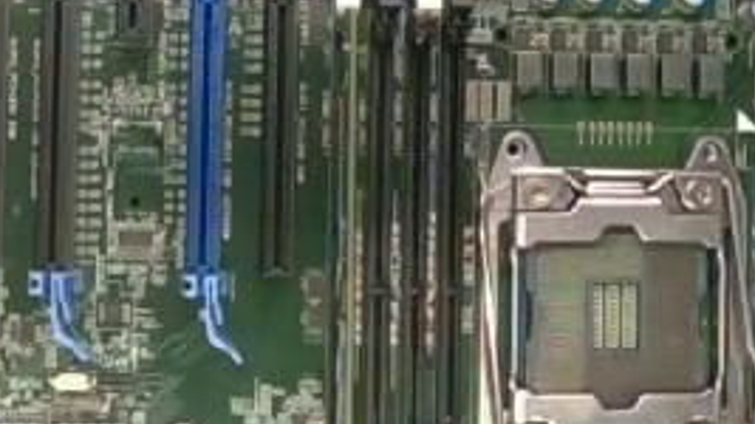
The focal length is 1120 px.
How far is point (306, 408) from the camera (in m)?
0.320
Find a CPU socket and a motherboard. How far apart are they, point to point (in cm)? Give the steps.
CPU socket: at (620, 360), depth ≈ 32.1 cm
Motherboard: at (363, 190), depth ≈ 32.1 cm
Gap in the image plane ≈ 8.9 cm
Depth gap = 32.1 - 32.1 = 0.0 cm
Total distance = √(gap in the image plane² + depth gap²) = √(8.9² + 0.0²) = 8.9 cm
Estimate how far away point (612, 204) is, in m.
0.317
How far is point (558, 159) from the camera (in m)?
0.325
